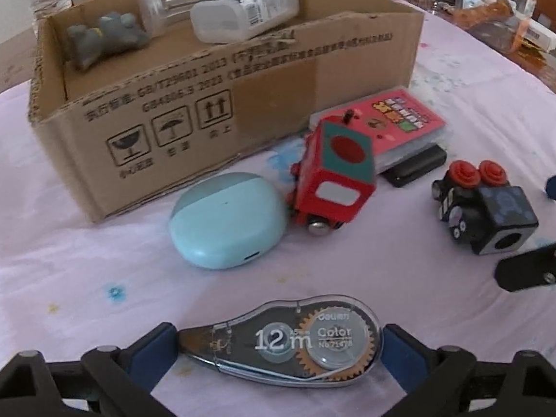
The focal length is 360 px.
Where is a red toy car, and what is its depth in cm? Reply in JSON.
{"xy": [333, 174], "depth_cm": 14.4}
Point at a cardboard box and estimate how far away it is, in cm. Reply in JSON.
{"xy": [153, 118], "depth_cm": 15.8}
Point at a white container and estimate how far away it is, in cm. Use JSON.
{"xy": [242, 13], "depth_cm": 24.8}
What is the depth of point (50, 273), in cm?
16.8
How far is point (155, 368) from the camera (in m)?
0.12
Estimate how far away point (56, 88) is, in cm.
20.6
